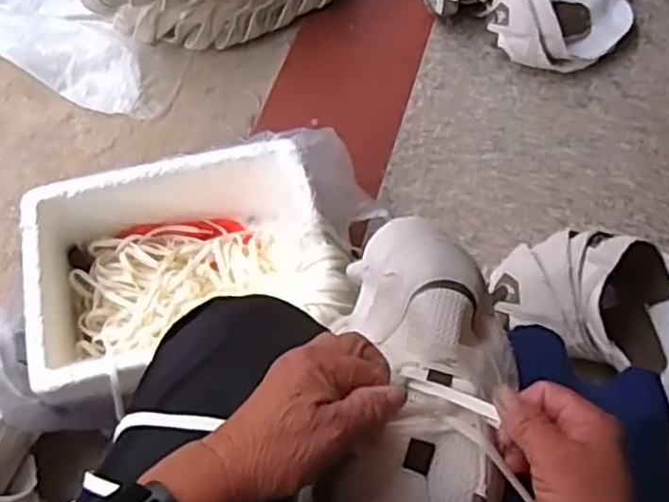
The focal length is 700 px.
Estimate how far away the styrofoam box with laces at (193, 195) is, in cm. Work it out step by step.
Endpoints: (24, 311), (348, 242)
True span ≈ 41.2 cm
Span in the image = √((348 − 24)² + (311 − 242)²) = 331 px
Distance from the camera = focal length × true span / span in the image = 700 × 41.2 / 331 = 87.1 cm
